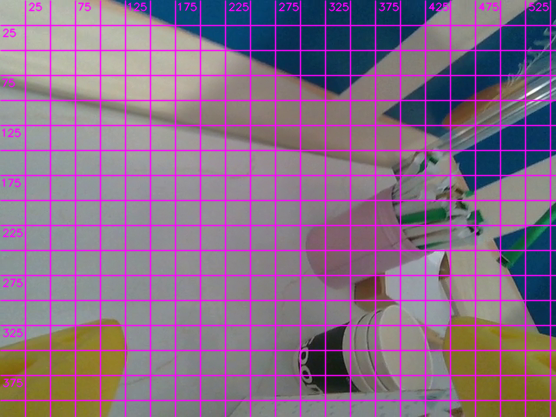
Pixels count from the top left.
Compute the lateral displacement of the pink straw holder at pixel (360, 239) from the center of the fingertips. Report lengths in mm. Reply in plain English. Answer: Laterally, the pink straw holder at pixel (360, 239) lies away from the gripper tips by 105 millimeters right.
